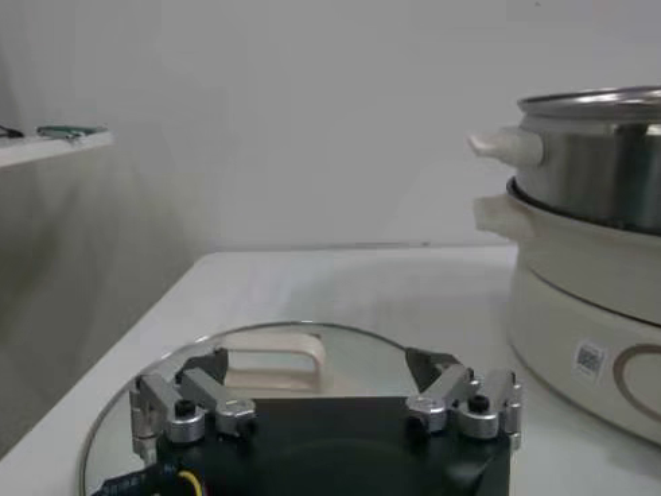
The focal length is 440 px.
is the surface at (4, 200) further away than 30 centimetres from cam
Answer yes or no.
yes
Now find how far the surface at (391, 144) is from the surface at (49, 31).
55.2 centimetres
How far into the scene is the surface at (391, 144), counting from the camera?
65.9 centimetres
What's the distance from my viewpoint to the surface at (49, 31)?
64.6 centimetres
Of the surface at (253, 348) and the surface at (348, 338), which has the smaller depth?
the surface at (253, 348)
